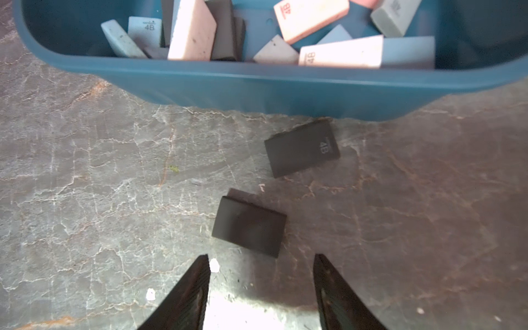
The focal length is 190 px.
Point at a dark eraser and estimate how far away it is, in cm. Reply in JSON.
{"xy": [297, 149], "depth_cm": 12.0}
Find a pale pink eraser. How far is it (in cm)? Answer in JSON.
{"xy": [356, 53], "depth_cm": 10.2}
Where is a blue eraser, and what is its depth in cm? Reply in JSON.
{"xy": [409, 52], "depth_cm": 11.5}
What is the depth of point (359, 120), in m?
0.125
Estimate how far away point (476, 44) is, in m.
0.096
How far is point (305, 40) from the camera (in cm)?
13.7
